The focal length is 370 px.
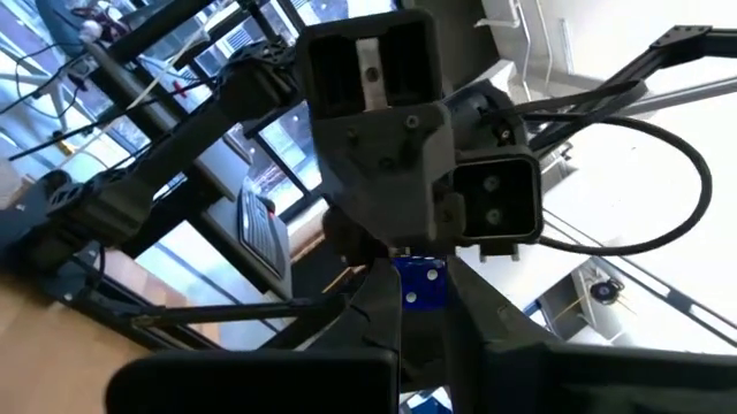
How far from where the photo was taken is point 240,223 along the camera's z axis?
3.546 ft

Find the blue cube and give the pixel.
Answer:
(420, 282)

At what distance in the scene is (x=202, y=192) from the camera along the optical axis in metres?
0.941

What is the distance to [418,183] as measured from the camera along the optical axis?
18.1 cm

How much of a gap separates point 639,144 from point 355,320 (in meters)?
3.352

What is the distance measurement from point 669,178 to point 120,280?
3255mm

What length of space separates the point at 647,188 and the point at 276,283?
2.992 meters

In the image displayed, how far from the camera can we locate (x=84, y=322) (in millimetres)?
506

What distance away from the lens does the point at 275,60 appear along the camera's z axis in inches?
18.20

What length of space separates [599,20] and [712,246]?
1713 millimetres

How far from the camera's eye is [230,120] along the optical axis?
1.597ft

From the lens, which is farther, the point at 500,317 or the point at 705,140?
the point at 705,140

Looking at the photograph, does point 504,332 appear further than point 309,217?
No

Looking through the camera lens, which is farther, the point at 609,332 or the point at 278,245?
the point at 609,332

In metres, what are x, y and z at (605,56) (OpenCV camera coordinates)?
(1.537, -1.022, 2.436)

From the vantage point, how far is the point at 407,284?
96mm

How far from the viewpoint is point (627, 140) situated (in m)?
2.802

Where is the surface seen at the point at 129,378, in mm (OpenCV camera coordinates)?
(-24, 17, 37)
